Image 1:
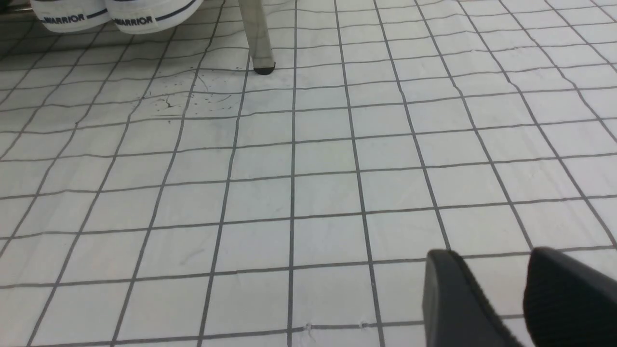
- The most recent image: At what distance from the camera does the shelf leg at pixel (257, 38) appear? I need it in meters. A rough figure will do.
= 0.41
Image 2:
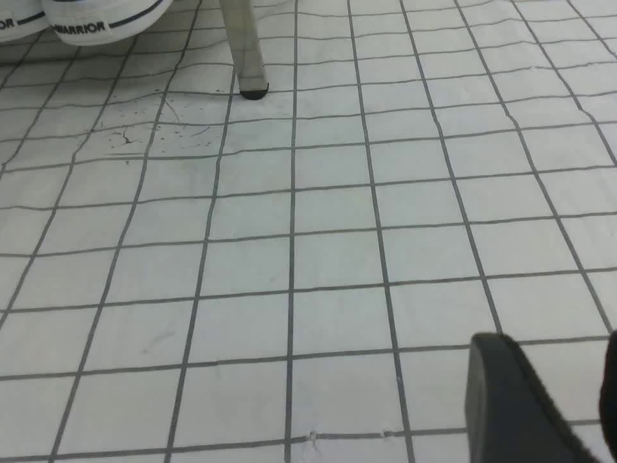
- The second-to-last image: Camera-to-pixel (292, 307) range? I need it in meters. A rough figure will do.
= 0.25
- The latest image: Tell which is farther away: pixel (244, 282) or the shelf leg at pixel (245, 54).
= shelf leg at pixel (245, 54)
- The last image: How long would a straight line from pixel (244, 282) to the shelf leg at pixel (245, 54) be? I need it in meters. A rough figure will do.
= 0.19
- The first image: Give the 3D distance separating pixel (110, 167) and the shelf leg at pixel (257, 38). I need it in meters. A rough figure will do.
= 0.18
